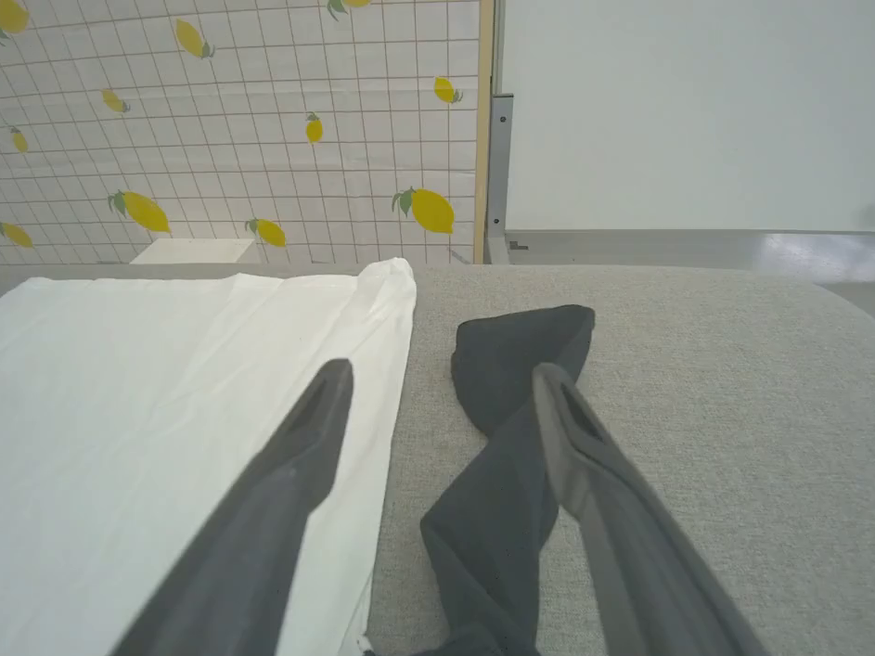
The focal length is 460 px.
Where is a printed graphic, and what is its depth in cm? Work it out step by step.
Location: (428, 202)
Endpoints: (403, 192), (452, 225)
Apparent size = √((452 − 403)² + (225 − 192)²) = 59 px
True size ≈ 10.7 cm
Distance = focal length × true size / apparent size = 460 × 10.7 / 59 = 83.4 cm
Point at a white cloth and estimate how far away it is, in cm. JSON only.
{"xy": [40, 462], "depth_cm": 23.2}
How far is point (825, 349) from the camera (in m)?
0.305
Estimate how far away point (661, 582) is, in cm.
6.1
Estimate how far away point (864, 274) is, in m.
0.991
